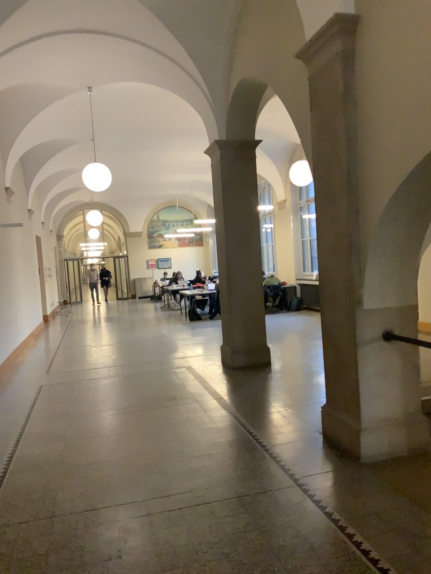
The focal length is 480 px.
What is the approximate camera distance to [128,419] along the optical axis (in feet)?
15.8

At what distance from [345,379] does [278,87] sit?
2.91m

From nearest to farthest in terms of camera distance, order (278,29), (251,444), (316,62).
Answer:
(316,62), (251,444), (278,29)

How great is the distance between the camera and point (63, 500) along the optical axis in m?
3.25

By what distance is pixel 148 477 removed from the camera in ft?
11.5

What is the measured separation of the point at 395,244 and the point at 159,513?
96.7 inches

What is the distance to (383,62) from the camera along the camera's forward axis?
3.15 meters

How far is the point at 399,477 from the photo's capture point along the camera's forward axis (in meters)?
3.30

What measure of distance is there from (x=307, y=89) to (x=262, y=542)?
347 cm

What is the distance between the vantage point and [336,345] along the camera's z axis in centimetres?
392

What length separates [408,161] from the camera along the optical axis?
301cm

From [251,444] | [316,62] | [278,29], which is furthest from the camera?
[278,29]

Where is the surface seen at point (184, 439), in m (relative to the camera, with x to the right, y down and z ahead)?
(-0.27, 1.41, 4.23)

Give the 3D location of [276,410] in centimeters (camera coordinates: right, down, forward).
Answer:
(62, 131, 482)

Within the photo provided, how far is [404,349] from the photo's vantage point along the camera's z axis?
146 inches

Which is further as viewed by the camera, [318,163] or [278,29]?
[278,29]

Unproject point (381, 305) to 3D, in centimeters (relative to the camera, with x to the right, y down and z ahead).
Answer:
(127, 19, 363)

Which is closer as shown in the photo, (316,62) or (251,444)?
(316,62)

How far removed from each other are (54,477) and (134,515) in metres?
0.93

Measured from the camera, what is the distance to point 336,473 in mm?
3424

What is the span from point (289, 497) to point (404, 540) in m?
0.75

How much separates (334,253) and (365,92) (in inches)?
48.1
